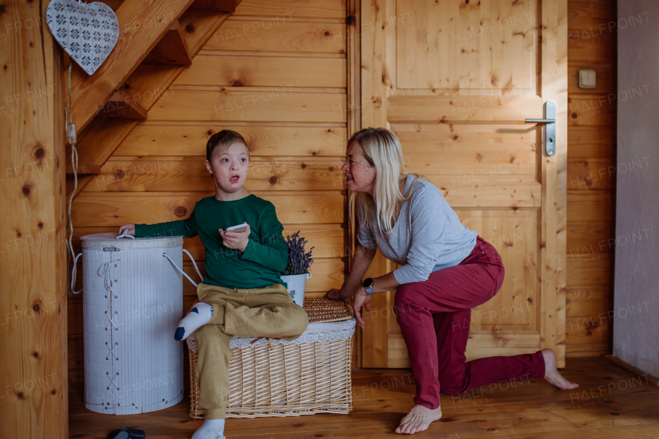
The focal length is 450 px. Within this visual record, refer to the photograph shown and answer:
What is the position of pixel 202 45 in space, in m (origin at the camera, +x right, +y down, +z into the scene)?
(-0.56, -0.77, 2.01)

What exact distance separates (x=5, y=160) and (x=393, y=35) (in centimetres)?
159

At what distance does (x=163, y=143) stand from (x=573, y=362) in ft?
7.21

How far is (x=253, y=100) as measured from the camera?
2.04 metres

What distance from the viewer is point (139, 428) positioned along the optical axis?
1568 millimetres

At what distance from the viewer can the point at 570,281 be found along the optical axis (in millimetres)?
2303

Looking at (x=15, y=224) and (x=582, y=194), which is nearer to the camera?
(x=15, y=224)

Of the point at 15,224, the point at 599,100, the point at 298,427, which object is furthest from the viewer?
the point at 599,100

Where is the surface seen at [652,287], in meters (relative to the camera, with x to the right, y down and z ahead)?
(1.41, 0.30, 1.99)

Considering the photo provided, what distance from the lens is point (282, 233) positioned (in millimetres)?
2059

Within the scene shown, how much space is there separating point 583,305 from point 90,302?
227 centimetres

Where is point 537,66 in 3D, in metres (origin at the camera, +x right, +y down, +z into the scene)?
(0.97, -0.72, 2.12)

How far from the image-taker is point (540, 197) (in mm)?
2121

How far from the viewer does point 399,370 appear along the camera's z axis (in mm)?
2129

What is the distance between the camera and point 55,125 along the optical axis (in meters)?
1.34

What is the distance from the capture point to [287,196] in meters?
2.07

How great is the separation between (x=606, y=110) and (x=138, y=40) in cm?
216

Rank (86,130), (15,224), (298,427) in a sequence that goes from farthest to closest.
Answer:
(86,130) → (298,427) → (15,224)

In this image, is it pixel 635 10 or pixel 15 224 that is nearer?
pixel 15 224

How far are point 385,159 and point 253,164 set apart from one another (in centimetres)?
67

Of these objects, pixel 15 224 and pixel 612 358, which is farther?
pixel 612 358

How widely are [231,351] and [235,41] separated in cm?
133

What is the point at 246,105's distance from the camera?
2.04 meters
